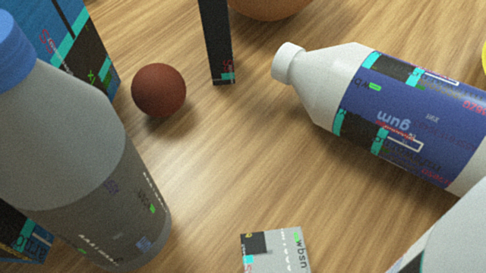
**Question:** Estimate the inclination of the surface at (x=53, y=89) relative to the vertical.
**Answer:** 27 deg.

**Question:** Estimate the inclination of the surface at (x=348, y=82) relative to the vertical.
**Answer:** 53 deg.

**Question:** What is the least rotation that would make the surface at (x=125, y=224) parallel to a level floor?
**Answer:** 90 deg.

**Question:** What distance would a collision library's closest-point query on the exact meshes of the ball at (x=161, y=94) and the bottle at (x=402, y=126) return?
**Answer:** 6.7 cm.

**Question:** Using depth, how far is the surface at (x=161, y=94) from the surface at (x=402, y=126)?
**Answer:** 16.3 cm.

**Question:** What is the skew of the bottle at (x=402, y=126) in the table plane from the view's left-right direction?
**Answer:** 38 deg.

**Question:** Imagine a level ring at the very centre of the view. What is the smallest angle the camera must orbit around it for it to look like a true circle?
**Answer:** 37 deg.

